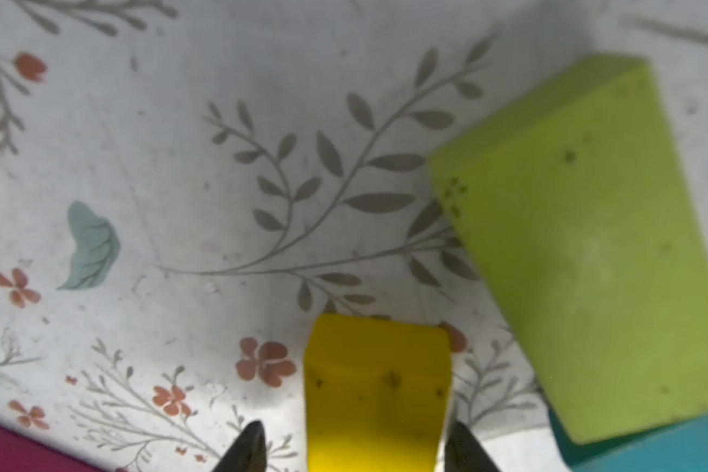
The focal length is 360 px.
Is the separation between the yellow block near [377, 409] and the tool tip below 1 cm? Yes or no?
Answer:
no
